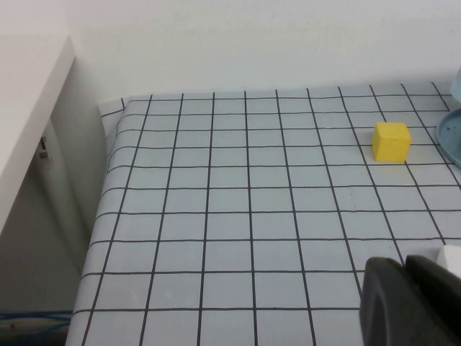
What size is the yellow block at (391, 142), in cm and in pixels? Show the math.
Actual size ≈ 5.2 cm
Edge pixels: (391, 122), (391, 161)
Size in the image = 161 - 122 = 39 px
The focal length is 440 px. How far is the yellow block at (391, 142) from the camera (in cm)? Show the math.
Depth = focal length · actual size / size in the image = 440 · 5.2 / 39 = 58.7 cm
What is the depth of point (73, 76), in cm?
74.4
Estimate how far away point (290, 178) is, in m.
0.580
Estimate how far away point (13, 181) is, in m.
0.448
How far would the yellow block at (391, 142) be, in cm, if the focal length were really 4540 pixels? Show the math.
Depth = focal length · actual size / size in the image = 4540 · 5.2 / 39 = 605.3 cm
